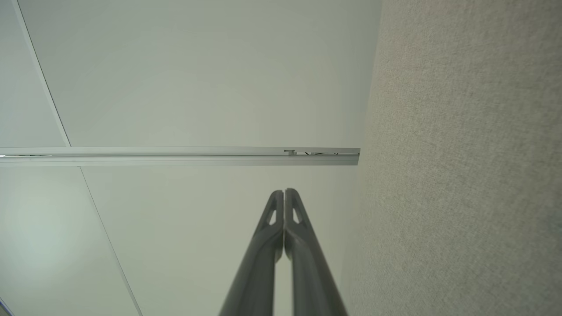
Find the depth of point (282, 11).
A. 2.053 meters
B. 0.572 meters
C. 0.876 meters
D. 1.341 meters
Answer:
B.
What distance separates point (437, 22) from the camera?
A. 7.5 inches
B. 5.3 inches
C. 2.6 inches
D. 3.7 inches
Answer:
A.
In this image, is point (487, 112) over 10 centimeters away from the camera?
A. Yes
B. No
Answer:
A.
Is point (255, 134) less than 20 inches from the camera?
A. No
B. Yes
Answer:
A.
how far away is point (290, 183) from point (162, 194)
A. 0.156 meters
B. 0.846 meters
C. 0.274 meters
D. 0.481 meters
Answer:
D.
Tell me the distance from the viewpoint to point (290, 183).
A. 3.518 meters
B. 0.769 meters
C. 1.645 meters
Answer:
B.
